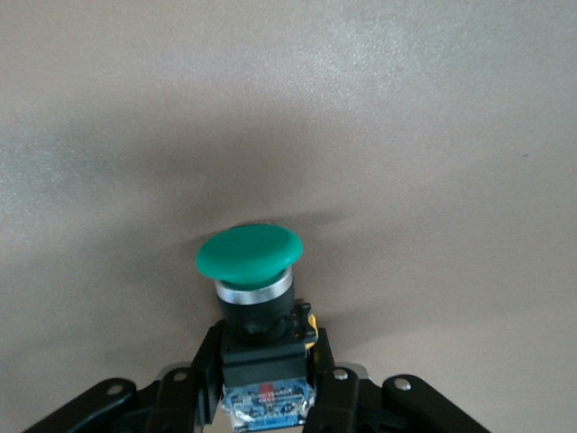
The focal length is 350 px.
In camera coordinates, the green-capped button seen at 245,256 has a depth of 124 mm.
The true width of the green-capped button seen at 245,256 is 37 mm.
